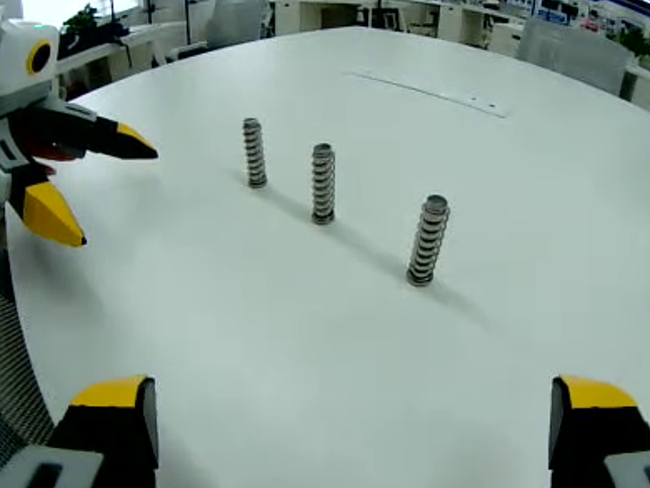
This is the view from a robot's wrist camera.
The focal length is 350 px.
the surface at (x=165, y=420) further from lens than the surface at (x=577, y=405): Yes
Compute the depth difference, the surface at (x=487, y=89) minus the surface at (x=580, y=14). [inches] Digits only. -152.9
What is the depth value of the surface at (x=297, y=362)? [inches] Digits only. 6.8
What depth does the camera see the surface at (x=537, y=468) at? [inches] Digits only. 4.6
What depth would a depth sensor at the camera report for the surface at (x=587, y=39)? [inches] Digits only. 34.4
